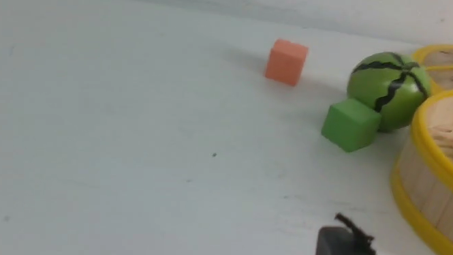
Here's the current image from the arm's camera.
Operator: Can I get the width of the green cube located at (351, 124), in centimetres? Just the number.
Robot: 4.7
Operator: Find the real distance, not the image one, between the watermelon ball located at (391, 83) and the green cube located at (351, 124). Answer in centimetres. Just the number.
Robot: 5.7
